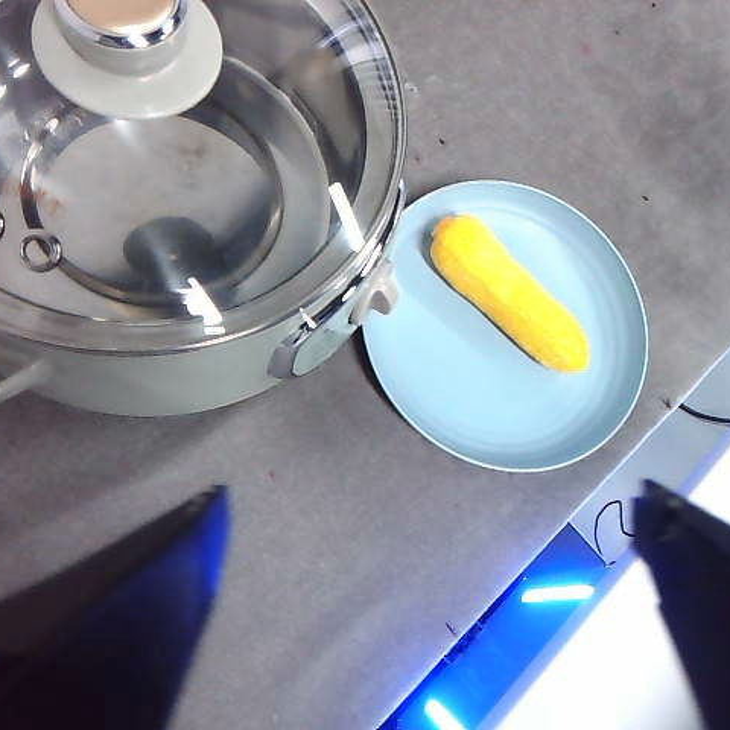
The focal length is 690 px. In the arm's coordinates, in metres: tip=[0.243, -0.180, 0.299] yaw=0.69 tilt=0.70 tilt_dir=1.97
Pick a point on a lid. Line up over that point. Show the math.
Lid: at (161, 183)
Where the gripper would land: (318, 559)
Error right in the image ≈ -0.094 m
Error up in the image ≈ 0.185 m
Image right, in the arm's axes = (cos(yaw), sin(yaw)) = (cos(0.69), sin(0.69)) = (0.771, 0.637)
Image up, in the arm's axes = (-sin(yaw), cos(yaw)) = (-0.637, 0.771)
Move = error right × image right + error up × image up = -0.094 × (0.771, 0.637) + 0.185 × (-0.637, 0.771) = (-0.190, 0.083) m
Goal = tip + move = (0.243, -0.180) + (-0.190, 0.083) = (0.053, -0.097) m
Distance to move = √((-0.190)² + 0.083²) = 0.207 m
Lined up before the move (within 0.02 m)? 0.207 ≥ 0.02, so no
